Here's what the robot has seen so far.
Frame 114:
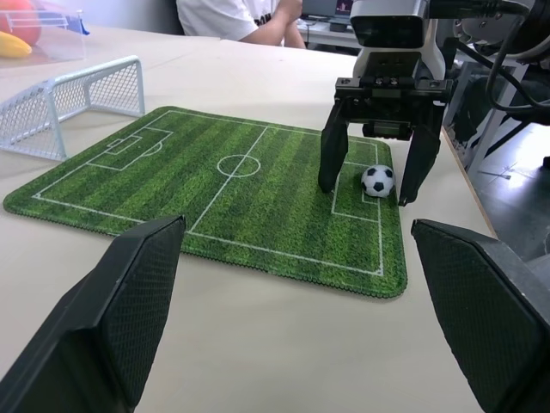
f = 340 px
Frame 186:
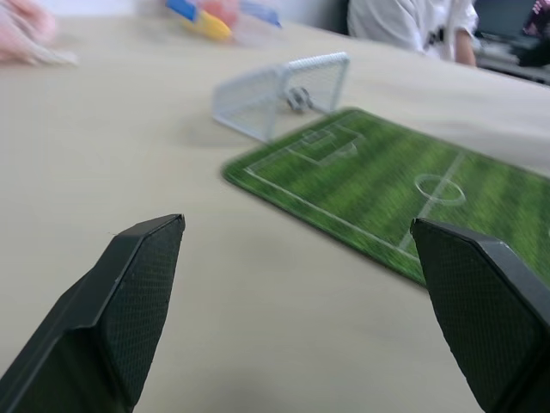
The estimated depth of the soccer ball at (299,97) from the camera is 0.348 meters.
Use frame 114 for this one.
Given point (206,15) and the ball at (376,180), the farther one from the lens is point (206,15).
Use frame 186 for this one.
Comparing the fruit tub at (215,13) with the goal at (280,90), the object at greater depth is the fruit tub.
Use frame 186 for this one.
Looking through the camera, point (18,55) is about 0.353 meters away.
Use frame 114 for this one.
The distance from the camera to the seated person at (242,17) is 1.125 meters.
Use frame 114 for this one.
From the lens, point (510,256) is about 0.067 meters away.
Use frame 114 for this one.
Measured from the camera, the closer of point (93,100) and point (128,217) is point (128,217).
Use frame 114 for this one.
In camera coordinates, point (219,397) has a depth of 0.119 meters.
